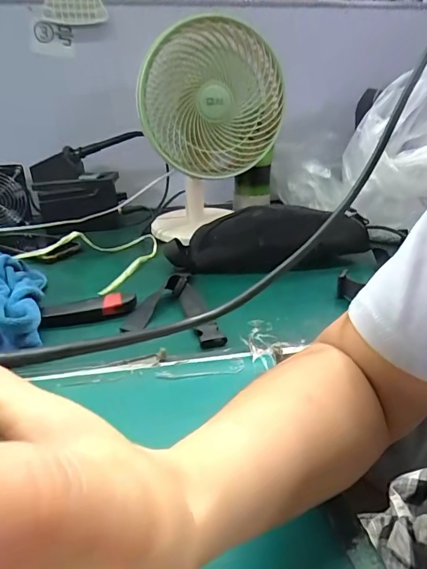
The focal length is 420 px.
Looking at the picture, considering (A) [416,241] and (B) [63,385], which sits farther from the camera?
(B) [63,385]

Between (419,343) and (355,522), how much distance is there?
0.402 ft

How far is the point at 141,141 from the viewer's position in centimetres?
81.0

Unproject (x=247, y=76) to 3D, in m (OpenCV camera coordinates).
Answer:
(0.053, -0.324, 0.654)

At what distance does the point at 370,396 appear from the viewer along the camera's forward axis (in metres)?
0.264

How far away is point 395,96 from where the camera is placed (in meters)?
0.704

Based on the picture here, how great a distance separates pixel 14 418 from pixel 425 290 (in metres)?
0.228

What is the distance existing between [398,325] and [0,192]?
2.616ft

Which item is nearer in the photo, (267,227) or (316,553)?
(316,553)

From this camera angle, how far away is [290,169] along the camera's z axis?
3.050 ft

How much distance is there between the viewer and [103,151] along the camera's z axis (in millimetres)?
802

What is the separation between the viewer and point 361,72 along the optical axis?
36.68 inches

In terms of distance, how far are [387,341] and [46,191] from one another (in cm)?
72.4

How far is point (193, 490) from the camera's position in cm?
13.9

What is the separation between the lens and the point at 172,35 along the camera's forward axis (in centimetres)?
59.2

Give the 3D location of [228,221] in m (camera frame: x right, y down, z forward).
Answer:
(0.022, -0.094, 0.630)

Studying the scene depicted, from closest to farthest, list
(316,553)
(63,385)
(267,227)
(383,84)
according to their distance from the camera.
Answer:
(316,553) < (63,385) < (267,227) < (383,84)

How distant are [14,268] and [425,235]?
0.484 metres

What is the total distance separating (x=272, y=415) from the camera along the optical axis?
7.90 inches

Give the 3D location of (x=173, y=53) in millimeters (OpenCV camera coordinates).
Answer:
(-57, -329, 600)

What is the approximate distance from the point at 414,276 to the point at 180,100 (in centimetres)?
47.8

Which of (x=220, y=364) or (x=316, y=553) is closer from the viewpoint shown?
(x=316, y=553)

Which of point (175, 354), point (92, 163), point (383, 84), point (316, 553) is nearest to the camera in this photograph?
point (316, 553)
